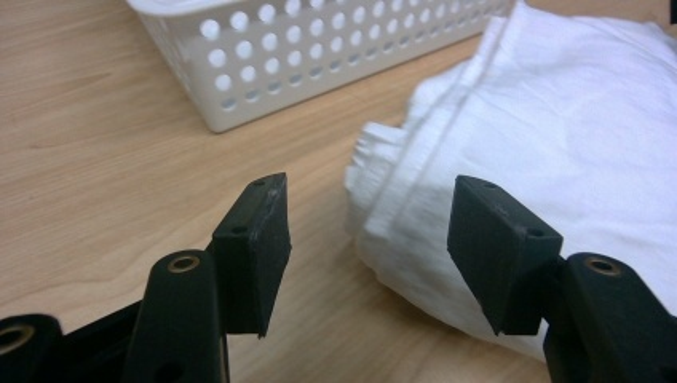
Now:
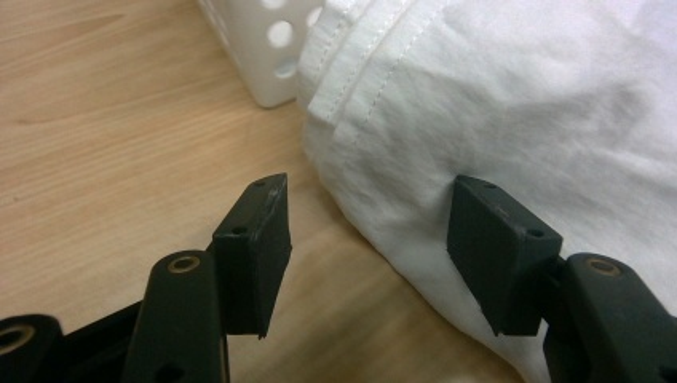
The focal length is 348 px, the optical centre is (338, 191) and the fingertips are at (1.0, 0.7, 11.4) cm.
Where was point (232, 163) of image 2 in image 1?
[192, 169]
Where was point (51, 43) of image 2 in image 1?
[55, 94]
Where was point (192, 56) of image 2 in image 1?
[164, 100]
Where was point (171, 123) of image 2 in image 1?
[148, 144]
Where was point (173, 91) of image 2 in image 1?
[149, 124]
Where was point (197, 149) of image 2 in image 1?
[167, 160]
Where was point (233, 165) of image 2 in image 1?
[193, 170]
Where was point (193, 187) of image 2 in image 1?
[165, 185]
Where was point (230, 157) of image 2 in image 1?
[191, 165]
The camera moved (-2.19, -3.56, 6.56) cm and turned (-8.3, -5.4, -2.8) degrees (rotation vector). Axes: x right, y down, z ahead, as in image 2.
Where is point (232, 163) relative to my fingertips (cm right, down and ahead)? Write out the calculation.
In image 1: (192, 169)
Lens distortion: small
Without the rotation = (192, 169) rotated by (8.3, 5.4, 2.8) degrees = (229, 113)
Parallax in y = 113 - 163 = -50 px
Pixels from centre = 113 - 191 = -78 px
Depth = (focal length · move down - pixels from centre · move ahead) / parallax = (348 · (-3.56) - (-78) · 6.56) / (-50) = (-1238.88 - (-511.68)) / (-50) = -727.2 / (-50) = 14.5 cm
Right of the camera = (x - centre x) · depth / focal length = (232 - 338) · 14.5 / 348 = -4.4 cm
Down from the camera = (y - centre y) · depth / focal length = (163 - 191) · 14.5 / 348 = -1.2 cm
Offset = (right, down, depth) - fingertips = (-4.4, -1.2, 14.5) - (1.0, 0.7, 11.4) = (-5.4, -1.9, 3.1) cm
Between the fingers? no
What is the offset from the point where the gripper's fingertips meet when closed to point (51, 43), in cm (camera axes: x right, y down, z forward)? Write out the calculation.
In image 1: (55, 94)
Lens distortion: small
Without the rotation = (55, 94) rotated by (8.3, 5.4, 2.8) degrees = (99, 33)
Parallax in x = 99 - 51 = 48 px
Pixels from centre = 99 - 338 = -239 px
Depth = (focal length · move right - pixels from centre · move ahead) / parallax = (348 · (-2.19) - (-239) · 6.56) / 48 = (-762.12 - (-1567.84)) / 48 = 805.72 / 48 = 16.8 cm
Right of the camera ≈ -14.0 cm
Down from the camera ≈ -7.2 cm
Offset = (right, down, depth) - fingertips = (-14.0, -7.2, 16.8) - (1.0, 0.7, 11.4) = (-15.0, -7.9, 5.4) cm
Between the fingers? no
